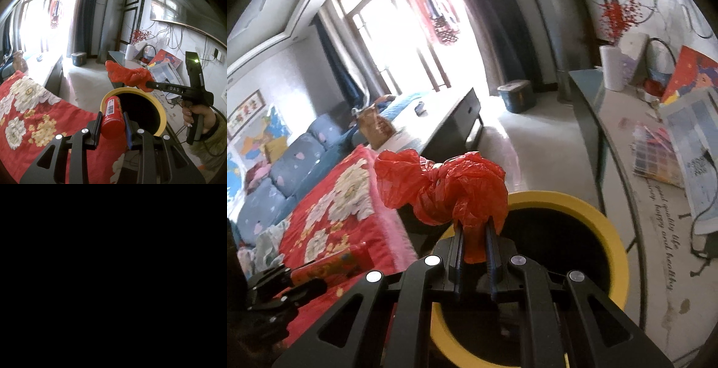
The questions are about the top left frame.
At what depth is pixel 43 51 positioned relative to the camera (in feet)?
5.189

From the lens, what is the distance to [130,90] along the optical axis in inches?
16.47

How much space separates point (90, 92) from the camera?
114.4cm

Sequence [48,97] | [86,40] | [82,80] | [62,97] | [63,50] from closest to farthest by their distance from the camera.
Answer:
[48,97]
[62,97]
[82,80]
[86,40]
[63,50]

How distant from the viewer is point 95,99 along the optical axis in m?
1.064

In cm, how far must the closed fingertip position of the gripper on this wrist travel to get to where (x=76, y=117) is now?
11.7

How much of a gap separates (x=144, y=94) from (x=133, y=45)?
813mm

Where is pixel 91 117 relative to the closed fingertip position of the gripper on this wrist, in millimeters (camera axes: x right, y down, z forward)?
(-52, 26, 74)

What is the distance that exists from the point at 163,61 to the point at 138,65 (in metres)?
0.295

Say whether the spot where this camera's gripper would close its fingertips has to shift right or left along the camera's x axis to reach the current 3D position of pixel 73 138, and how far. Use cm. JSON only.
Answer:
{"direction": "left", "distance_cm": 3.3}

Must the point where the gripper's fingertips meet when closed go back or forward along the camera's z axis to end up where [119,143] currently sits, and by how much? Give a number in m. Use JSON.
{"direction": "forward", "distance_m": 0.035}

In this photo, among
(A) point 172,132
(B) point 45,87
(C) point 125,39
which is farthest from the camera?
(C) point 125,39

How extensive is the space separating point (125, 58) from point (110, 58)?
236 millimetres

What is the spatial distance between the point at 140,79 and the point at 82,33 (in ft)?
6.175

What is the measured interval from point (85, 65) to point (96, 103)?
3.535ft

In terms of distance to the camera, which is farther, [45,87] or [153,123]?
[45,87]

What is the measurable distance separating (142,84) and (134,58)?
0.985 meters

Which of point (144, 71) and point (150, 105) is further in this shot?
point (150, 105)

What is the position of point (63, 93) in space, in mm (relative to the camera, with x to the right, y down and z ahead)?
(-663, 7, 1048)

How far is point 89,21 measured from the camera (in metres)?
1.338

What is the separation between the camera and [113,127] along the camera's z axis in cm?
8.9

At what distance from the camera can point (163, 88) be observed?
6.62 inches

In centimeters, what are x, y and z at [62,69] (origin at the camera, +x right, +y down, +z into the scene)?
(-97.5, -45.6, 145.0)

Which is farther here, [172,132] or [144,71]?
[172,132]

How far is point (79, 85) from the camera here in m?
1.216

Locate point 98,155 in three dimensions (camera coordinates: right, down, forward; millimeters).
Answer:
(-28, 121, 136)

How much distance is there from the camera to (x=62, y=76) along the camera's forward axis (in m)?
1.339
